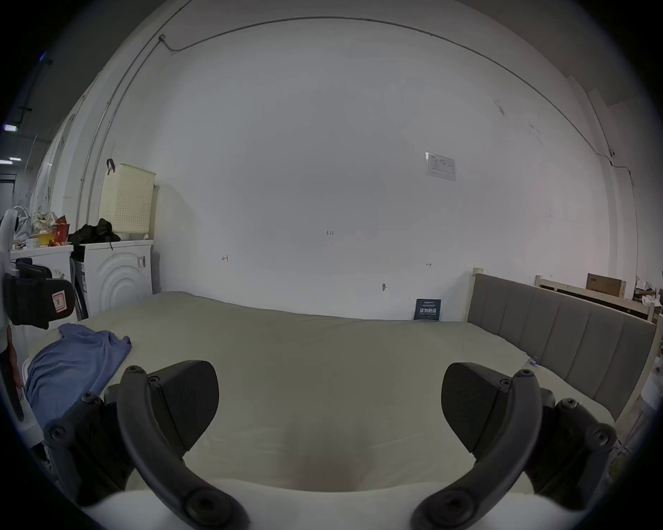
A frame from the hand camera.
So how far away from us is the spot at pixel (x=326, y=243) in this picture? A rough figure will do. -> Close to 111 cm.
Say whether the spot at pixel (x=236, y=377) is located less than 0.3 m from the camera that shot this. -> Nope.
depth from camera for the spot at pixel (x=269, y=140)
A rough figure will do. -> I'd say 105 cm.
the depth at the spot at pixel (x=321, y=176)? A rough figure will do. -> Depth: 108 cm.
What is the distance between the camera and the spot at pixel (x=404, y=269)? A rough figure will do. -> It's roughly 112 cm from the lens.
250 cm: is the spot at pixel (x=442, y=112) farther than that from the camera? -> Nope.
